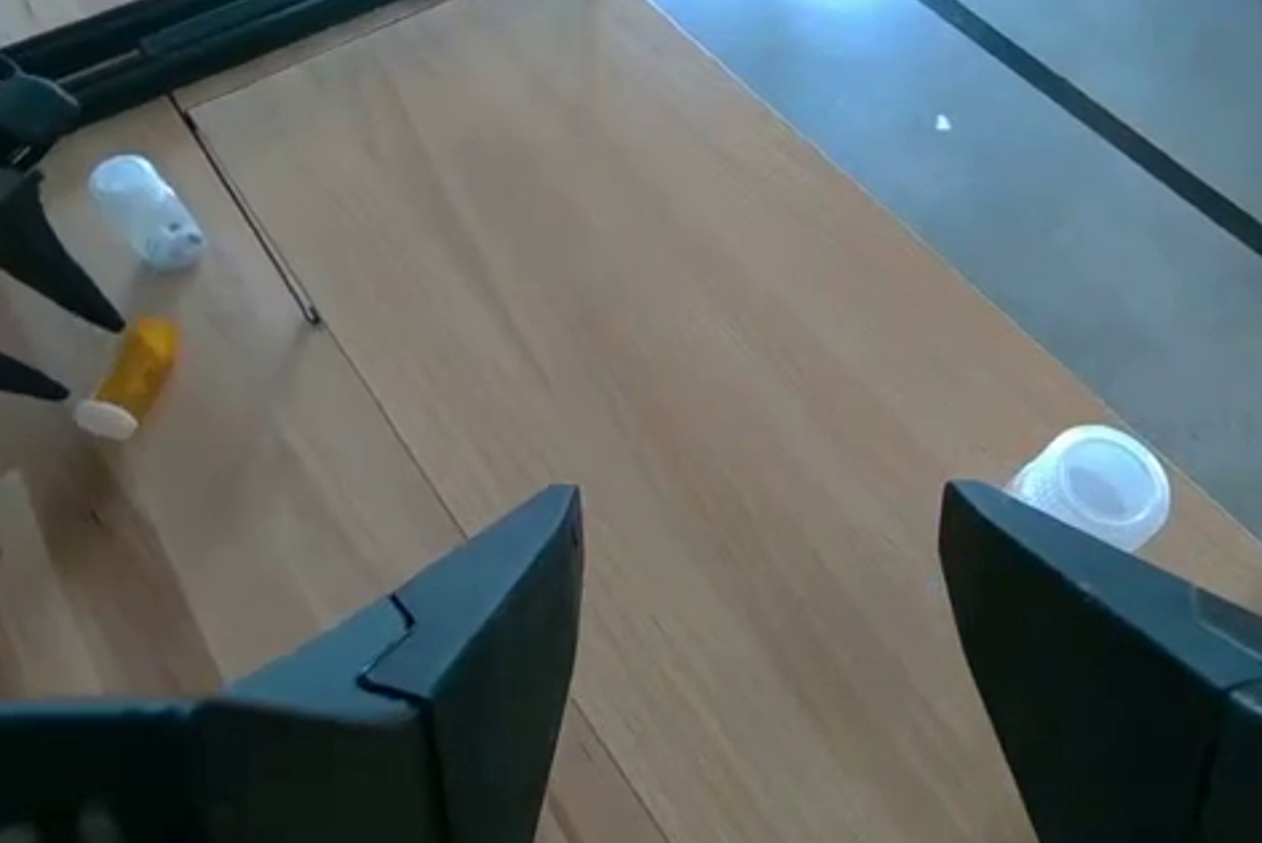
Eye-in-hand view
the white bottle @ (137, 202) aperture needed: 0.037m.
